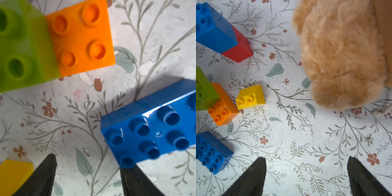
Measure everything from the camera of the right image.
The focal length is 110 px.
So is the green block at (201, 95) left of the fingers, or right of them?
left

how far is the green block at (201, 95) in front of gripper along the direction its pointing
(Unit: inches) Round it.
~4in

